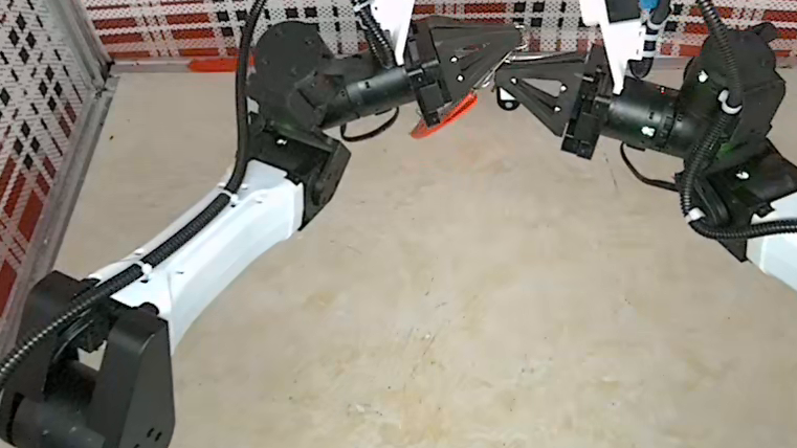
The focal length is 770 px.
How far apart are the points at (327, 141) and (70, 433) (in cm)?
28.9
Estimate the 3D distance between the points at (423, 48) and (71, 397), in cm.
36.0
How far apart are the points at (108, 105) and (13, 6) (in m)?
0.21
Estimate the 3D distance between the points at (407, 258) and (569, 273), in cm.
21.3
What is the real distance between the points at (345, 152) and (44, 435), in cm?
30.9
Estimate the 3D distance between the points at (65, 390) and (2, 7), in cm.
72.8
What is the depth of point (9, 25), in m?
1.05
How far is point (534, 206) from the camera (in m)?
1.06
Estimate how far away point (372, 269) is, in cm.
99.9
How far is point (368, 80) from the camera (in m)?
0.66
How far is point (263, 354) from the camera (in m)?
0.93
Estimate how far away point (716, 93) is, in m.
0.59
